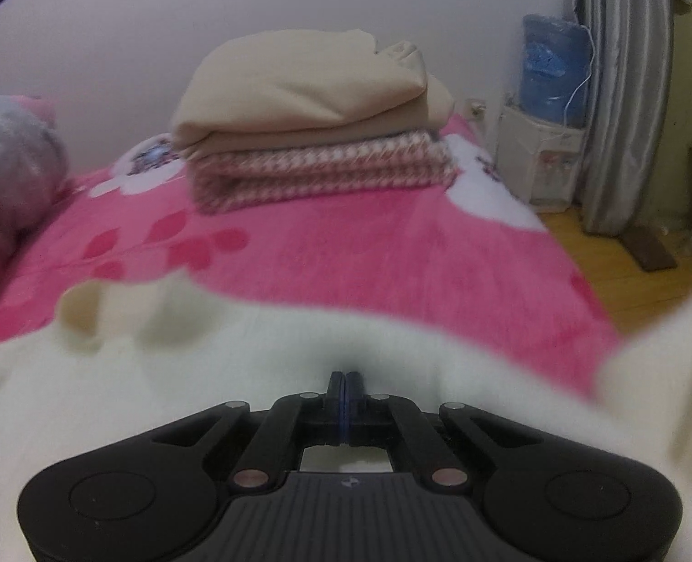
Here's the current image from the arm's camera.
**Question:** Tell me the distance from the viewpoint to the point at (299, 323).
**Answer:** 16.3 cm or so.

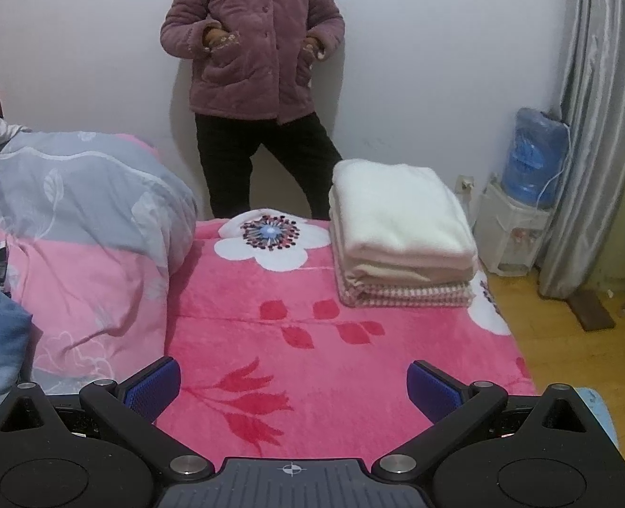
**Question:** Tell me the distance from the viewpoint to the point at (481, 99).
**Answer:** 124.2 cm or so.

